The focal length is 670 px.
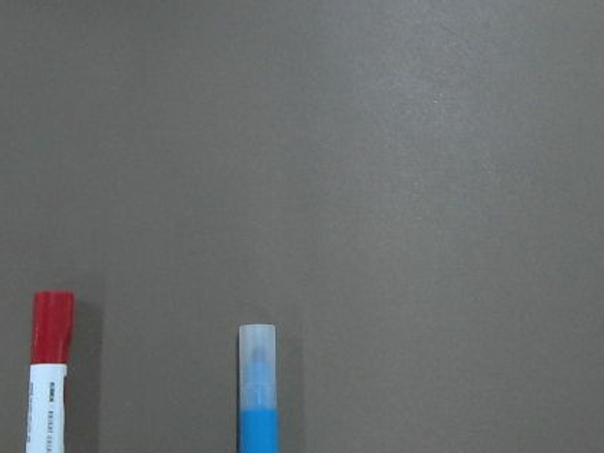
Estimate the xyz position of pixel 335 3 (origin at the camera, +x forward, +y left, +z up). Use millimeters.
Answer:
(331, -16, 109)

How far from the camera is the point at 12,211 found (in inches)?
11.78

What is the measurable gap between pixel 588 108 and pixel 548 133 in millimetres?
24

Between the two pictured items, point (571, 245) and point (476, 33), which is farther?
point (476, 33)

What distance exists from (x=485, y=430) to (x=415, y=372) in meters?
0.037

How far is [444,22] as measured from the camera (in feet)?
1.085

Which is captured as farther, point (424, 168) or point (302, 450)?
point (424, 168)

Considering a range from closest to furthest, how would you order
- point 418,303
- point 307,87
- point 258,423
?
point 258,423, point 418,303, point 307,87

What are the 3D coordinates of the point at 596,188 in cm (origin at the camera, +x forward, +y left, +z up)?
(31.3, -13.5, 1.7)

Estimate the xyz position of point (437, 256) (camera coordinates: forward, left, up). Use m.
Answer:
(0.302, -0.061, -0.013)

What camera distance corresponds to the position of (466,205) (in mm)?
308

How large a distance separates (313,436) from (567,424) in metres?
0.108

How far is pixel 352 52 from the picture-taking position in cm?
32.5

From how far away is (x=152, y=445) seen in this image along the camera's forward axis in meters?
0.277

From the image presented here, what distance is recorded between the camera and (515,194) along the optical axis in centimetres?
31.1

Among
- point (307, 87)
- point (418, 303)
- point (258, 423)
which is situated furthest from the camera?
point (307, 87)

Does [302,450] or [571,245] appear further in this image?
[571,245]

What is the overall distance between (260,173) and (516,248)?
121 mm

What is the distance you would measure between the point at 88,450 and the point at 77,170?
0.411 ft

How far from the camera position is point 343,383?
0.941 feet

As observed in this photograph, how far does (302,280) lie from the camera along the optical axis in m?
0.297

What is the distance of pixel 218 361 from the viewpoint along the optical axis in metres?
0.287
